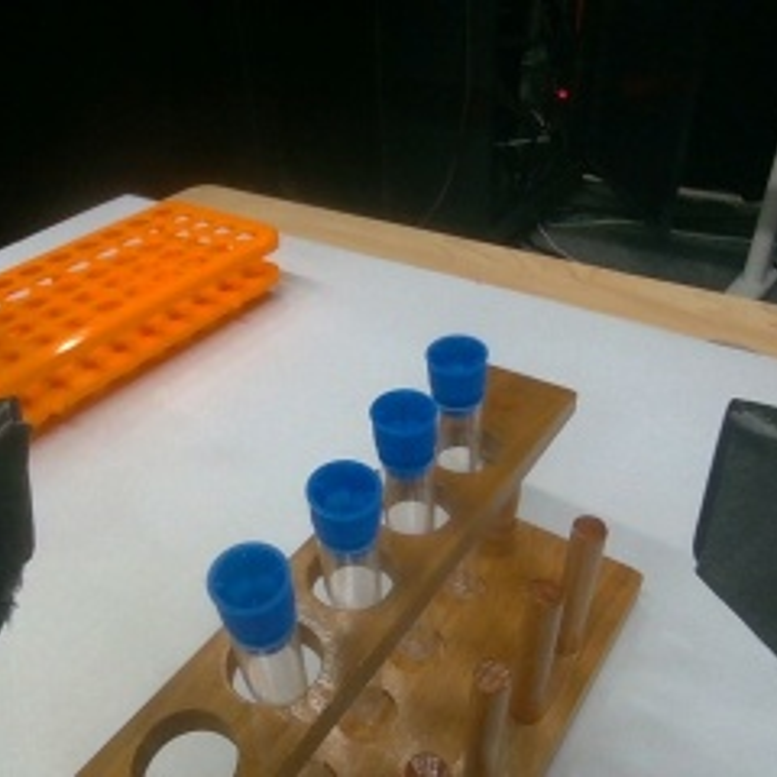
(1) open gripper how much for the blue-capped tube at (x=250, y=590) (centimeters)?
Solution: 1.3 centimeters
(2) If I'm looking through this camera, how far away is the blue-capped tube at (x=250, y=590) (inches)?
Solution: 5.4 inches
